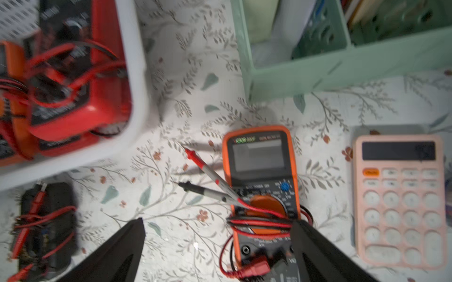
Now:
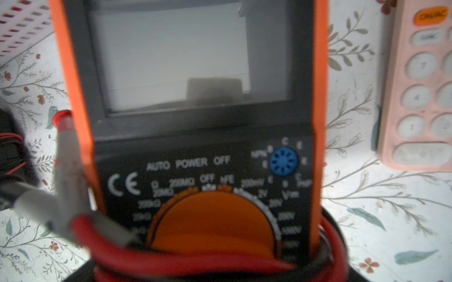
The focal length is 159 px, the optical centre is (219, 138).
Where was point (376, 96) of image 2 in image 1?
[349, 209]
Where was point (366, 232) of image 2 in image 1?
out of view
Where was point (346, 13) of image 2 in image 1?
[325, 157]
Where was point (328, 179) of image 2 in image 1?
hidden
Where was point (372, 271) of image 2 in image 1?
out of view
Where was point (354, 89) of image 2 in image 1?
[335, 202]
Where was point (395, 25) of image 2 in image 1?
[354, 171]
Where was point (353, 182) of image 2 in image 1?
hidden
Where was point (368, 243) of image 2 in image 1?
out of view
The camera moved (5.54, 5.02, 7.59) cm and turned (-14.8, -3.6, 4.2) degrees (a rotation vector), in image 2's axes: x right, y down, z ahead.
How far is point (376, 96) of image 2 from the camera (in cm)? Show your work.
Match in image 1: (349, 209)
Lens distortion: small, but non-square pixels can throw off triangulation
Depth ≈ 12.9 cm
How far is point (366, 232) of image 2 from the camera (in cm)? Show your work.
Match in image 1: out of view, so can't triangulate
Depth ≈ 14.8 cm
